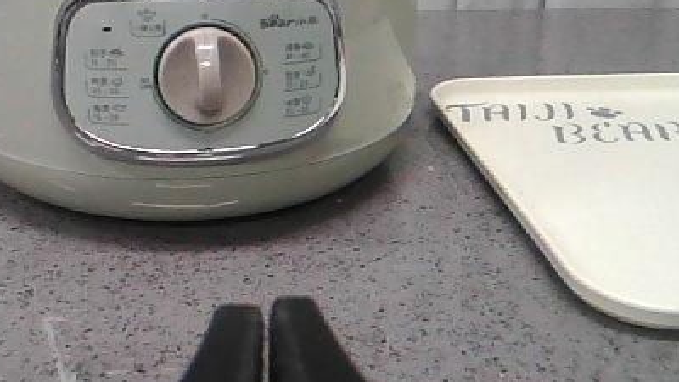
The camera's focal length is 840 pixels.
**If this photo were flipped vertically, which side would the pot at 173,46 be on, left or right?**
left

**Would the horizontal pixel coordinate of the centre be smaller than that of the cream-white rectangular plastic tray at 664,191?**
yes

